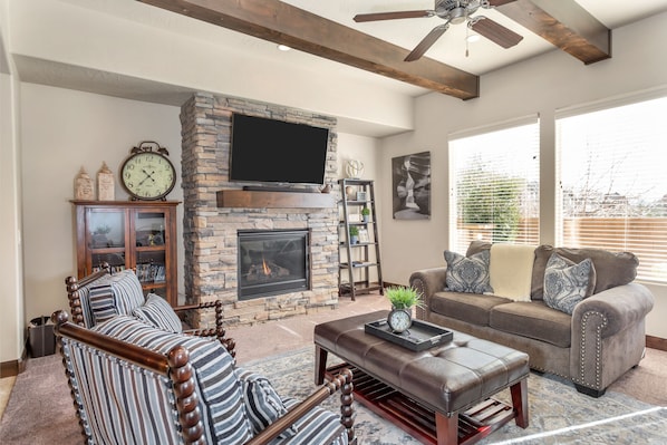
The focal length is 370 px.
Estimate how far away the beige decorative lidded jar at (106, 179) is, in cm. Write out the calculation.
Opposite edges: (105, 162), (105, 200)
True size ≈ 39.1 cm
Apparent size = 200 - 162 = 38 px
Distance from the camera = focal length × true size / apparent size = 370 × 39.1 / 38 = 380.7 cm
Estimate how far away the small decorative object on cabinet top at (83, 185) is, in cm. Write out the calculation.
Opposite edges: (83, 167), (83, 200)
True size ≈ 33.2 cm
Apparent size = 200 - 167 = 33 px
Distance from the camera = focal length × true size / apparent size = 370 × 33.2 / 33 = 372.2 cm
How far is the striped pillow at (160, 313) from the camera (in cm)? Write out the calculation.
Opposite edges: (135, 308), (182, 332)
True size ≈ 29.7 cm
Apparent size = √((182 - 135)² + (332 - 308)²) = 53 px
Distance from the camera = focal length × true size / apparent size = 370 × 29.7 / 53 = 207.3 cm
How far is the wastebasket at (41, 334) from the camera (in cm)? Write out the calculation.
Opposite edges: (41, 315), (41, 356)
True size ≈ 36.4 cm
Apparent size = 356 - 315 = 41 px
Distance from the camera = focal length × true size / apparent size = 370 × 36.4 / 41 = 328.5 cm
